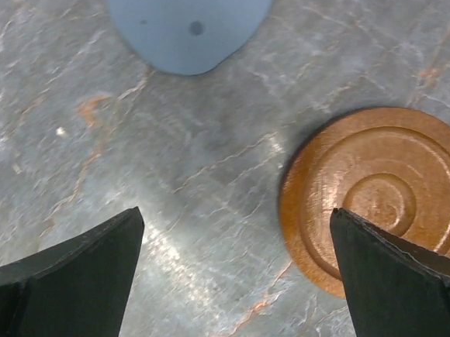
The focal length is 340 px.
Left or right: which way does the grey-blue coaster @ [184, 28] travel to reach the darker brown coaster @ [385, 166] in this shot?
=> Right
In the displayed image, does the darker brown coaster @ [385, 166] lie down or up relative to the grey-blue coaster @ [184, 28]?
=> Down
